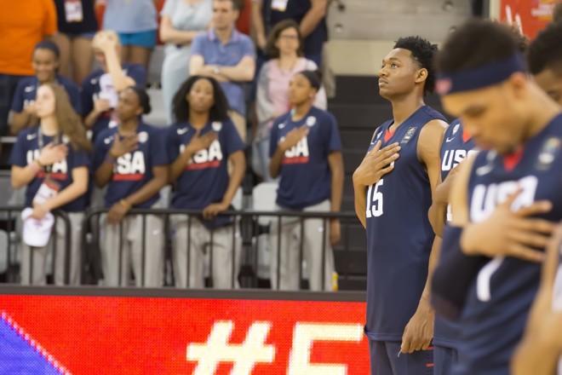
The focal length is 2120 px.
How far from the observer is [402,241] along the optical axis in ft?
34.4

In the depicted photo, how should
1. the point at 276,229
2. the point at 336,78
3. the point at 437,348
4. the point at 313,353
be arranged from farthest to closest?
the point at 336,78 > the point at 276,229 > the point at 313,353 > the point at 437,348

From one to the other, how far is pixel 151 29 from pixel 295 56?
7.39ft

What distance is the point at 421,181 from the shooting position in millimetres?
10469

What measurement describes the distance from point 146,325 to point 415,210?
449cm

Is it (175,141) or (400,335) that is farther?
(175,141)

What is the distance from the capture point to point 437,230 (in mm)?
9852

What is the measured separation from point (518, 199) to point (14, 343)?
8963mm

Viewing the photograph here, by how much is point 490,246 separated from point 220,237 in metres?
11.4

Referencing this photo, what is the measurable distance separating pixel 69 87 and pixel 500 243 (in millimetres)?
13555

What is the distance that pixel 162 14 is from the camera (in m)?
21.1

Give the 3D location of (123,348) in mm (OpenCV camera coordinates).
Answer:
(-1087, 1105, 14570)

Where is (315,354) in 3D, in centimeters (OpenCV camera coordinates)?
(23, 114, 1441)

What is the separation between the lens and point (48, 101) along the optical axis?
58.7ft

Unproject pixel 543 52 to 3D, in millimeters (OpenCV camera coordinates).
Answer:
(843, -433, 6789)

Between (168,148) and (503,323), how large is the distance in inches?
464

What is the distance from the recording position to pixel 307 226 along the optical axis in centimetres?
1709

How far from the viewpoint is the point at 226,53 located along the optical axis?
64.6 feet

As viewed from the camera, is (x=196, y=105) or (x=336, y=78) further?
(x=336, y=78)

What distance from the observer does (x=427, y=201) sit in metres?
10.5

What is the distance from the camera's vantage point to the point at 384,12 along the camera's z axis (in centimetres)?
2569

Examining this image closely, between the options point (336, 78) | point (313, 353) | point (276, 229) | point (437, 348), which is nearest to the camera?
point (437, 348)

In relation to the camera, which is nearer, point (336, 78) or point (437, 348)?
point (437, 348)
